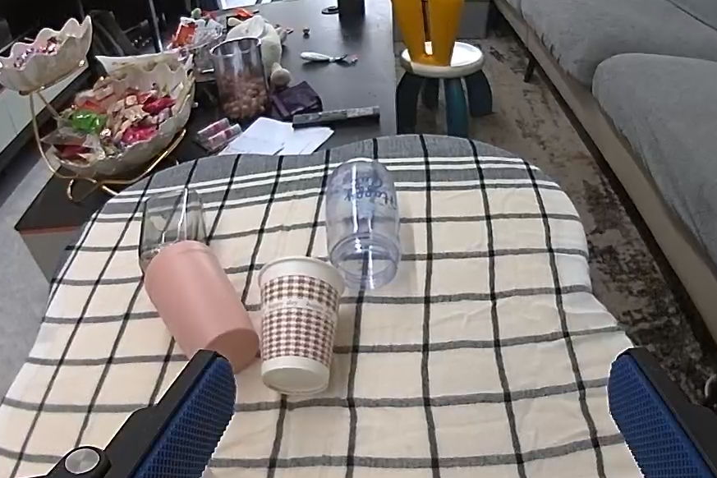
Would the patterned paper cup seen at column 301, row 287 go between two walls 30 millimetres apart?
No
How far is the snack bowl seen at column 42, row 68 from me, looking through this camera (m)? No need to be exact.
Roughly 0.58 metres from the viewpoint.
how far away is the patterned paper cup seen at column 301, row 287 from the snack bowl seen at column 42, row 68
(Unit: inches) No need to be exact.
Approximately 23 inches.
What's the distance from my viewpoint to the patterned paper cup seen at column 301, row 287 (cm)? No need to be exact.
The depth is 38 centimetres.
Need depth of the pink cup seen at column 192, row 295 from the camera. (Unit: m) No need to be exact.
It's 0.37 metres away.
